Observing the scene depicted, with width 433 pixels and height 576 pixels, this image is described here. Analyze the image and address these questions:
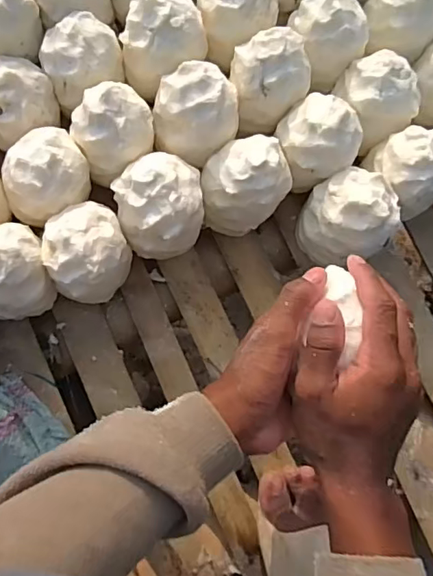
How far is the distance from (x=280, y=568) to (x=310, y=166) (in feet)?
1.231

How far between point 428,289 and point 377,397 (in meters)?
0.297

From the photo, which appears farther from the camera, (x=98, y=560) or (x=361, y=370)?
(x=361, y=370)

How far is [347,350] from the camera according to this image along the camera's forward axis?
0.370 metres

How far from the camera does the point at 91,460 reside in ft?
1.117

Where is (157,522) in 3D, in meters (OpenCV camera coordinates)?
(-0.040, 0.145, 0.346)

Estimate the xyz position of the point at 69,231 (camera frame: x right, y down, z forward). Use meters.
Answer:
(-0.131, -0.051, 0.432)

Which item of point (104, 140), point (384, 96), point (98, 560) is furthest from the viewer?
point (384, 96)

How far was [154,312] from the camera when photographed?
55.1cm

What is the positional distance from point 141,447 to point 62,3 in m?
0.406

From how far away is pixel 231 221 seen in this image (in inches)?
19.97

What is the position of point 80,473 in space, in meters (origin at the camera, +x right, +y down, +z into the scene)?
(-0.087, 0.114, 0.331)

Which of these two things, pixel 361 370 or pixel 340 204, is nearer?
pixel 361 370

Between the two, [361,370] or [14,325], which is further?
[14,325]

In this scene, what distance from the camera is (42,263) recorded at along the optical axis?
451 millimetres

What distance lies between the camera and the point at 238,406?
0.367m

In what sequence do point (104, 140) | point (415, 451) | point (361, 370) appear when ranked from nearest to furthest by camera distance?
point (361, 370) → point (104, 140) → point (415, 451)

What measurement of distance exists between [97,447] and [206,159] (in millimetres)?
287

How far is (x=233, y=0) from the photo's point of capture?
45.7 cm

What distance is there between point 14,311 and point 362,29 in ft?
1.461

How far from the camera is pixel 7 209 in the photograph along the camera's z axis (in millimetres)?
479

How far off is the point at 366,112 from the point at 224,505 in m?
0.426

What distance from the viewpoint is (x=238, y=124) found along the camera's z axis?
50.1 centimetres
